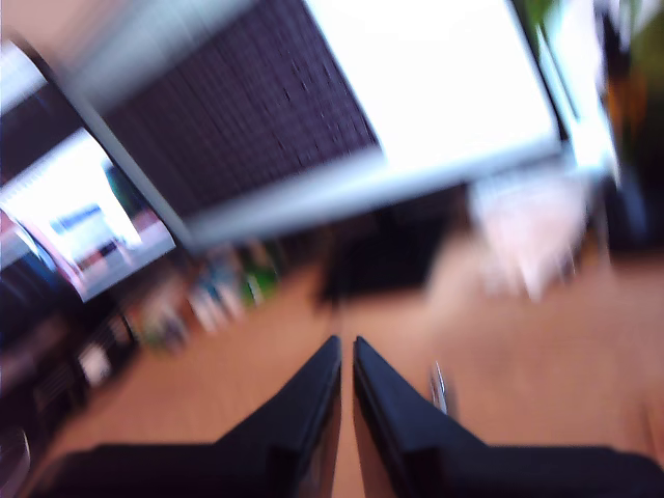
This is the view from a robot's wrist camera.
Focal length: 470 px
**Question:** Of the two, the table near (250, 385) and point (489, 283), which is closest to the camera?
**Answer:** point (489, 283)

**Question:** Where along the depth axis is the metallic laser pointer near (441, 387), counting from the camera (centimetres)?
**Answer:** 42.3 centimetres

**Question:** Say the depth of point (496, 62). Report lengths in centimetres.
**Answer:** 37.6 centimetres

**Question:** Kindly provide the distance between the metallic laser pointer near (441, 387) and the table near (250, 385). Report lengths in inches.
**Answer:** 10.6 inches

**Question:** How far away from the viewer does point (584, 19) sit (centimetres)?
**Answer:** 42.6 centimetres

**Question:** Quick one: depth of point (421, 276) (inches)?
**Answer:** 21.9 inches

